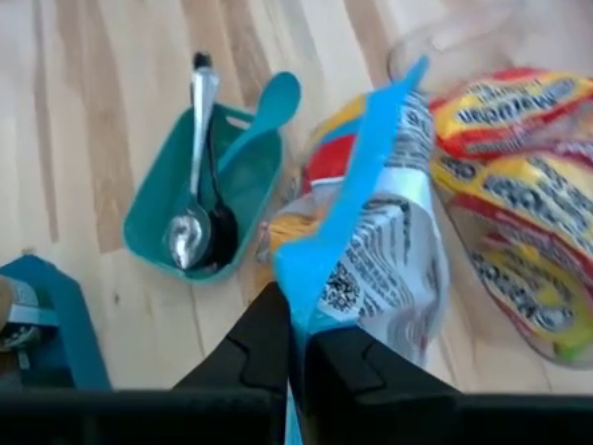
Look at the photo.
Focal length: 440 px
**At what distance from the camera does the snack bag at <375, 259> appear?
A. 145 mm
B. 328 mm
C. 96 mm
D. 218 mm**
C.

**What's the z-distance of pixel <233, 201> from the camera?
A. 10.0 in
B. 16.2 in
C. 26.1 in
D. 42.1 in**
B.

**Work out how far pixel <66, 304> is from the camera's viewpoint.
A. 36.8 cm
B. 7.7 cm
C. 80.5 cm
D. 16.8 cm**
A.

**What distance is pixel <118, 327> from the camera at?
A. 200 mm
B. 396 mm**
B.

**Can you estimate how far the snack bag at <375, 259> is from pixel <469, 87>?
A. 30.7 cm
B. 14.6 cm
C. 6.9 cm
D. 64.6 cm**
A.

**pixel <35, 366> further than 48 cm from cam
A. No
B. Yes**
A.

